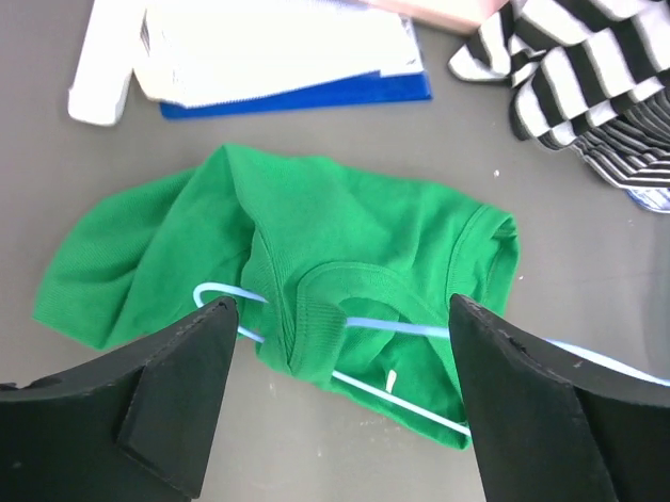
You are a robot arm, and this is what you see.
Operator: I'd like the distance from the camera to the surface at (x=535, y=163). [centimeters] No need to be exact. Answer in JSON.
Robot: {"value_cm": 43}
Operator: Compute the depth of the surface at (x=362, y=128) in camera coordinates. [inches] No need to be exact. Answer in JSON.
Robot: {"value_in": 15}
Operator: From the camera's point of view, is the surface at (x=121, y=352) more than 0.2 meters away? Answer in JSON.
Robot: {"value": false}
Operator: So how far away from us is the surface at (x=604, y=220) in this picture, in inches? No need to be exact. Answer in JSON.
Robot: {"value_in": 18}
